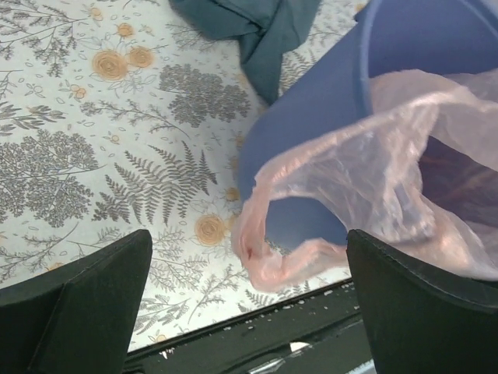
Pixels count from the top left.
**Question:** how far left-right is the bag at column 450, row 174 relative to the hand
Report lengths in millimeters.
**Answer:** 193 millimeters right.

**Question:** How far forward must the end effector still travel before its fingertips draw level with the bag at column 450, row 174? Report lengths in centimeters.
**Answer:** The bag at column 450, row 174 is 14.1 centimeters ahead.

